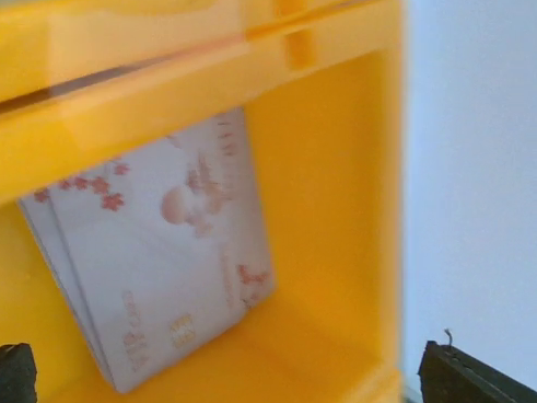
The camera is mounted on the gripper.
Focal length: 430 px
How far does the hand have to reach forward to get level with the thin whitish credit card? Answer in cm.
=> 4.1
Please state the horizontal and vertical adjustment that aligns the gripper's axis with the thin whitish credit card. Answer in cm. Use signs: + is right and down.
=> [-2.2, -0.9]
